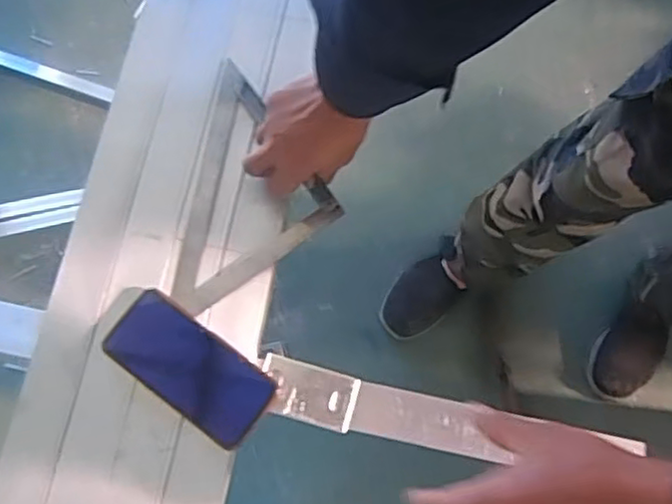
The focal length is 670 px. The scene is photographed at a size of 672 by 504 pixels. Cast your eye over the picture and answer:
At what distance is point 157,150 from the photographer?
665 millimetres

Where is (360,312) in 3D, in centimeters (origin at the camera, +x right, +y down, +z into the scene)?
(4.1, 10.2, 113.2)

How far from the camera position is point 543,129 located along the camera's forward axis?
124.7 centimetres

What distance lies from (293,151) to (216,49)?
0.192 metres

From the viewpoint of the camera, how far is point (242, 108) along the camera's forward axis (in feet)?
2.237

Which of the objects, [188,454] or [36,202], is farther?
[36,202]

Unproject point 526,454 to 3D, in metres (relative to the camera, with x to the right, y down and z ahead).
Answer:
(0.124, 0.131, 0.432)

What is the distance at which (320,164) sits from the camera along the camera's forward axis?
1.919 ft

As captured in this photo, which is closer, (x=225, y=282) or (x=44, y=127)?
(x=225, y=282)

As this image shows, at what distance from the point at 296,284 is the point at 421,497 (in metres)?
0.681

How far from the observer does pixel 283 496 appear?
1.039 m

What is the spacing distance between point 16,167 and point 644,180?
100.2 cm

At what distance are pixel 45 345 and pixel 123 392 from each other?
0.273 ft

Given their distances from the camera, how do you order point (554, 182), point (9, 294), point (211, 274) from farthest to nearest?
point (9, 294), point (554, 182), point (211, 274)

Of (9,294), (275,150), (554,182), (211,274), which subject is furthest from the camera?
(9,294)

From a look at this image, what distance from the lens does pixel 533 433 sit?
44.7 centimetres

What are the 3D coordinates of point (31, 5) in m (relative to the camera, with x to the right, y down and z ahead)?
(-0.567, -0.459, 1.242)

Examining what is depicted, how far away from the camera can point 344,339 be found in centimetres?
111.9

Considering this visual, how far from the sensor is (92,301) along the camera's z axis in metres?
0.626

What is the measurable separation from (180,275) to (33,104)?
2.468 ft

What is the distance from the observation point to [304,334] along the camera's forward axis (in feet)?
3.660

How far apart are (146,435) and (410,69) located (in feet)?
1.283

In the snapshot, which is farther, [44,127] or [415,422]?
[44,127]
